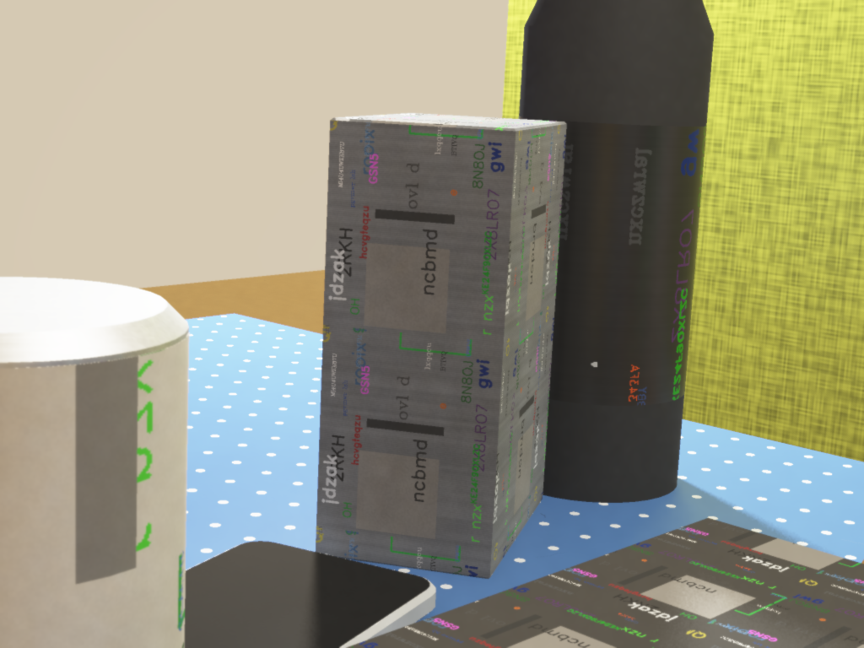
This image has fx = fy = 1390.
the point at (95, 358) camera range (metres):
0.228
the box seen at (436, 337) camera range (metres):
0.455
the point at (168, 292) camera range (metres):
5.407
